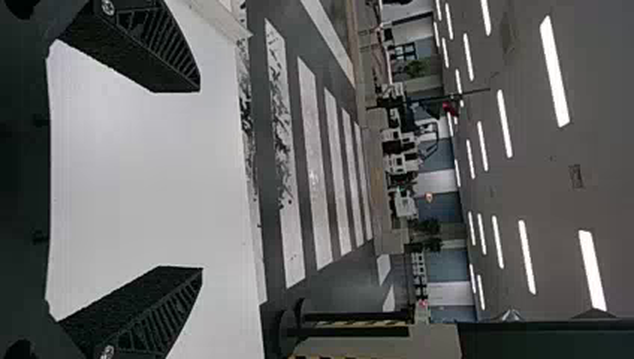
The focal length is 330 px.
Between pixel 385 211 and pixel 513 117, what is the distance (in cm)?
327.5

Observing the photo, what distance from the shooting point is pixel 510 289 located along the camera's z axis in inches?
282.22

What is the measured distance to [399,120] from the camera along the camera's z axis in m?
9.453

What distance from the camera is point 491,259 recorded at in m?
8.926

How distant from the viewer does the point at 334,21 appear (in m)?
5.506

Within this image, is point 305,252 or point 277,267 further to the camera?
point 305,252

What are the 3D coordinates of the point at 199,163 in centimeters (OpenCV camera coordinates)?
(-20.8, -2.4, 55.1)

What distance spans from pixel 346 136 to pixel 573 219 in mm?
3150

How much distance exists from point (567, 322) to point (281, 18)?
3172 millimetres

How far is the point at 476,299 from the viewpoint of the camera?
41.958ft

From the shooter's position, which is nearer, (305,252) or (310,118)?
(305,252)

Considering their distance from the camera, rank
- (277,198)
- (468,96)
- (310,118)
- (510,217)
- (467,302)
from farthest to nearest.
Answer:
1. (467,302)
2. (468,96)
3. (510,217)
4. (310,118)
5. (277,198)

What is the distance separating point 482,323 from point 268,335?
1364mm

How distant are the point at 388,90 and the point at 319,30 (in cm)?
462.3

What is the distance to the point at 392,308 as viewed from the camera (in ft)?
25.840

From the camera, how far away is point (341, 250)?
4122 mm

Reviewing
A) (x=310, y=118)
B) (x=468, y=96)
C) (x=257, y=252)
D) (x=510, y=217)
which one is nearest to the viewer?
(x=257, y=252)

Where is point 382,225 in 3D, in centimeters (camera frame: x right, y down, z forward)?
(128.5, 101.0, 697.2)

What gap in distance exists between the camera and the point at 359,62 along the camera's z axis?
22.593ft

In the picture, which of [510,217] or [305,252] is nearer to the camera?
[305,252]

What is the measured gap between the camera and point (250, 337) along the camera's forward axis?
628 mm

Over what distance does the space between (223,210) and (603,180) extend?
12.061ft

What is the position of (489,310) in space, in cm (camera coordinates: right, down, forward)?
(518.7, 410.0, 997.9)
